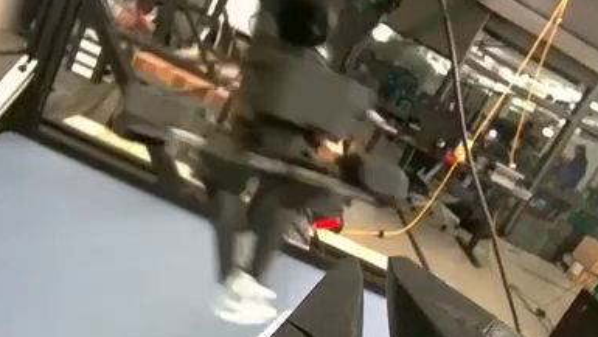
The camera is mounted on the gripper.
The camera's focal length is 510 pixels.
Calculate the distance from the surface at (541, 48) to the table seen at (75, 295).

426.7 cm

So how far away from us is the table seen at (75, 295) in this picture?

54.8 cm

Give the depth of the surface at (504, 45) relative to the camera.

404.9 cm

